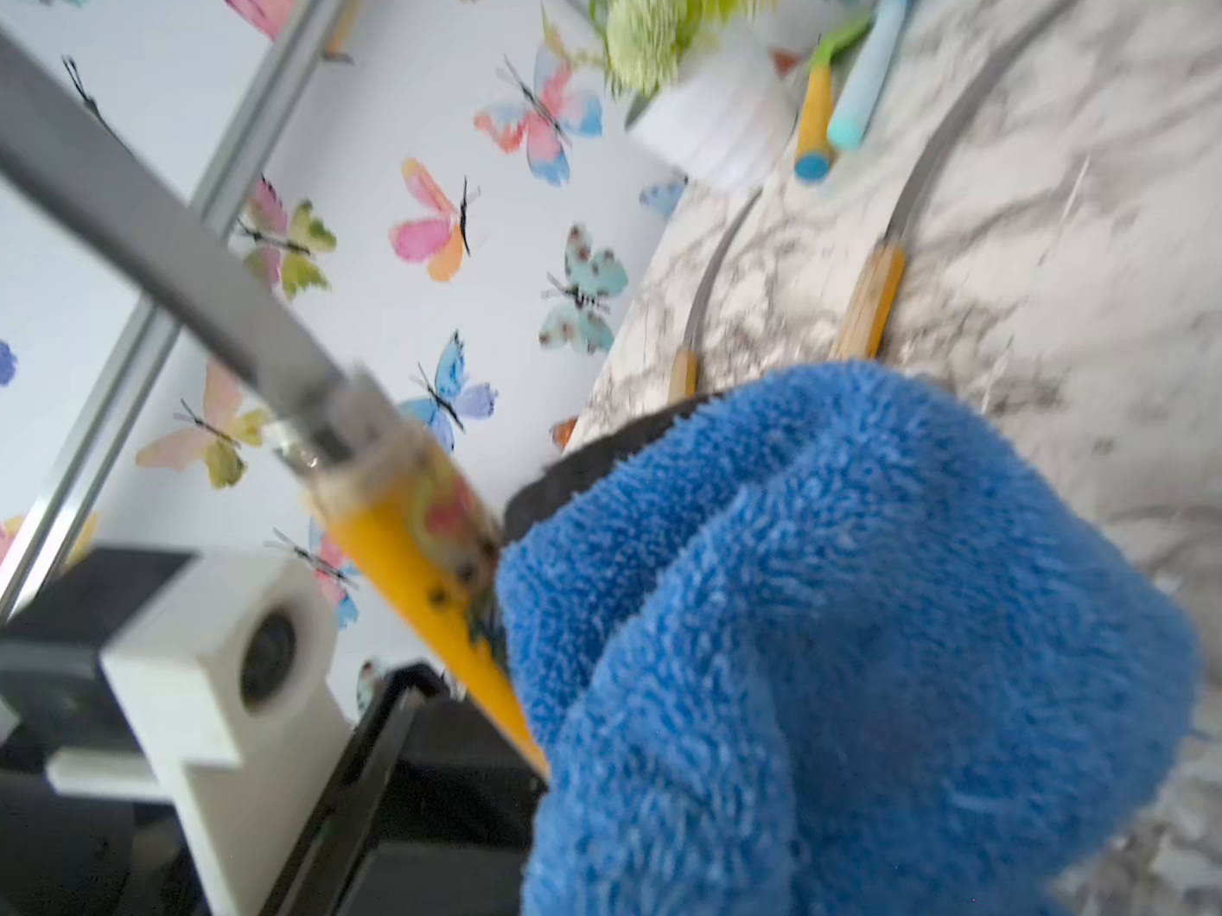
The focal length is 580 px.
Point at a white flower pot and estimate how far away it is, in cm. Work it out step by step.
Position in the image: (719, 123)
Endpoints: (680, 72), (773, 167)
Span in pixels = sqrt((773 - 680)**2 + (167 - 72)**2) = 133 px
Real span ~ 11.2 cm
Depth = focal length * real span / span in pixels = 580 * 11.2 / 133 = 48.8 cm
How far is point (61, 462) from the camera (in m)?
0.509
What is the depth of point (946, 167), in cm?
32.7
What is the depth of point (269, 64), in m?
0.533
